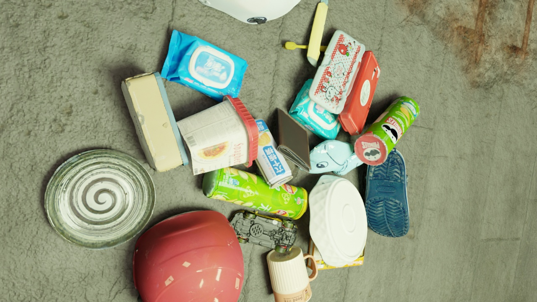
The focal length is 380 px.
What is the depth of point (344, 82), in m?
0.80
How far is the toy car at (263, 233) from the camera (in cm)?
81.6
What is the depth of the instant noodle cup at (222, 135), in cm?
70.0
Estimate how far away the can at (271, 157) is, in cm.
76.3
